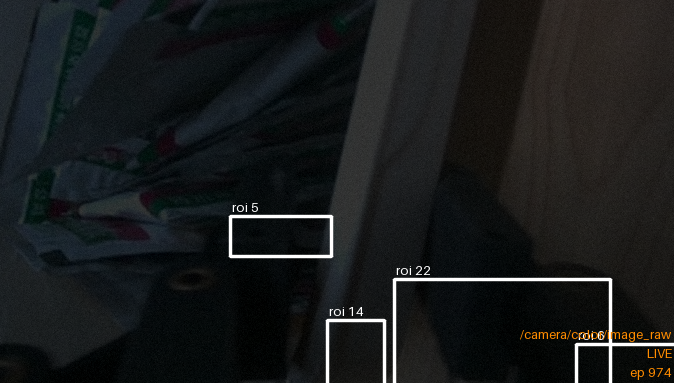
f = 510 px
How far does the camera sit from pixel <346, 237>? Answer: I'd say 7 cm.
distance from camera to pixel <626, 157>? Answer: Roughly 10 cm from the viewpoint.
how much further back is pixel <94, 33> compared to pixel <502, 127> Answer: About 4 cm.
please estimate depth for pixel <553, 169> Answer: It's about 12 cm away.
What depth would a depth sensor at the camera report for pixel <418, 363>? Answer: 13 cm, roughly.
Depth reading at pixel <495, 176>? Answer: Somewhere near 13 cm.
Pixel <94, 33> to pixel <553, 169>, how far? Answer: About 15 cm apart.
